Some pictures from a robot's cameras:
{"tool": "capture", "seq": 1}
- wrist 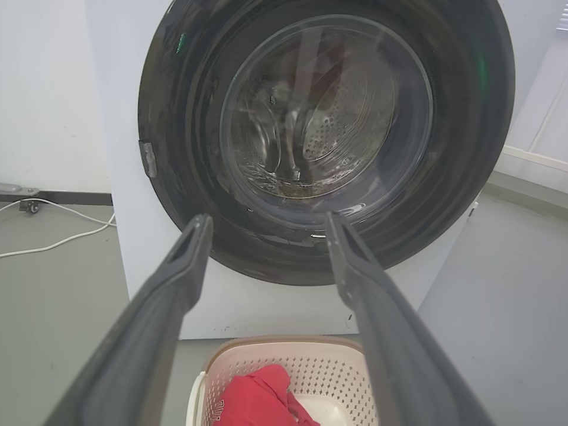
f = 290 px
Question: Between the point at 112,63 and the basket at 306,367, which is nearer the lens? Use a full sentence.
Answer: Of the basket at 306,367 and the point at 112,63, the lower depth value goes to the point at 112,63.

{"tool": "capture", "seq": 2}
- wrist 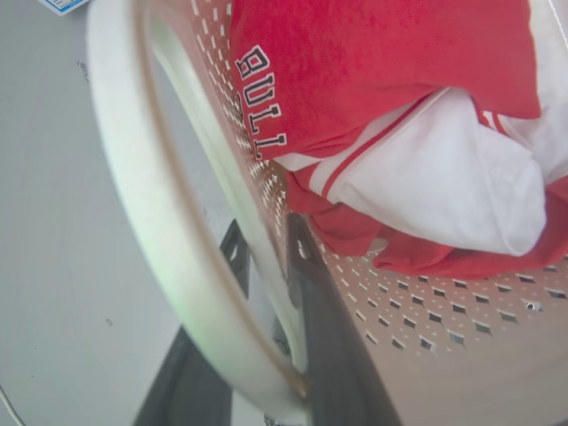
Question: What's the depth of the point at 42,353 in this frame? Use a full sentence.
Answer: The range from the camera to the point at 42,353 is 48.7 centimetres.

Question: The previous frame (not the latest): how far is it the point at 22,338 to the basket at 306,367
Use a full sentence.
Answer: The vector from the point at 22,338 to the basket at 306,367 has a length of 61.8 centimetres.

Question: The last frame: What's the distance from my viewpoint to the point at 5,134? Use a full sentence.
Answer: The camera is separated from the point at 5,134 by 43.8 centimetres.

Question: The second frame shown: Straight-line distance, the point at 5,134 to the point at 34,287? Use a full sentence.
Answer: The distance separating the point at 5,134 and the point at 34,287 is roughly 25.8 centimetres.

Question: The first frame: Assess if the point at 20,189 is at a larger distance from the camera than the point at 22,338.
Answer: Yep

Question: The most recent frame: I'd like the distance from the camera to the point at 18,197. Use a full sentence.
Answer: The point at 18,197 has a depth from the camera of 45.2 centimetres.

